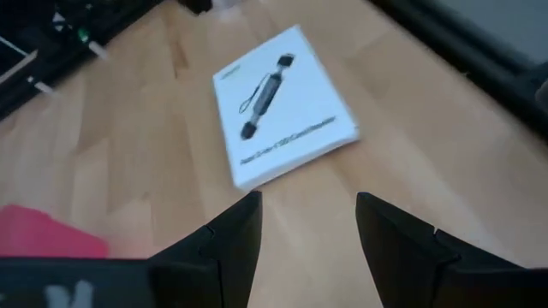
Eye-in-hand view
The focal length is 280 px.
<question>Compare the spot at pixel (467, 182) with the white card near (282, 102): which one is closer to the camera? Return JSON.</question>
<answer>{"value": "spot at pixel (467, 182)"}</answer>
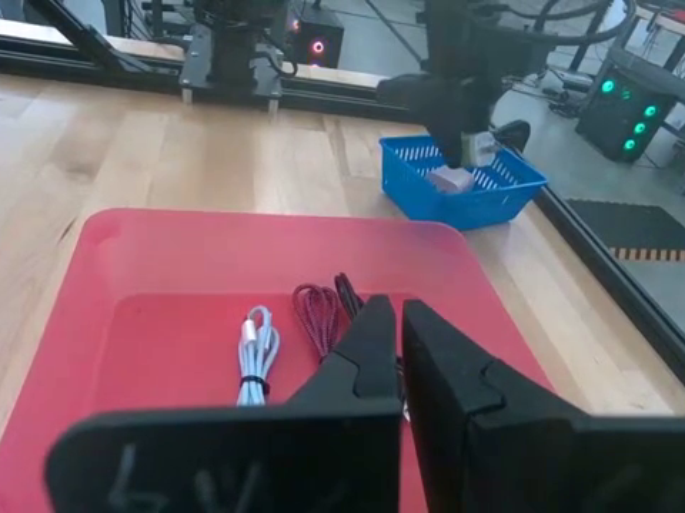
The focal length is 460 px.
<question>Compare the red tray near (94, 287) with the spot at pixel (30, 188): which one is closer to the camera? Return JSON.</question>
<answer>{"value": "red tray near (94, 287)"}</answer>
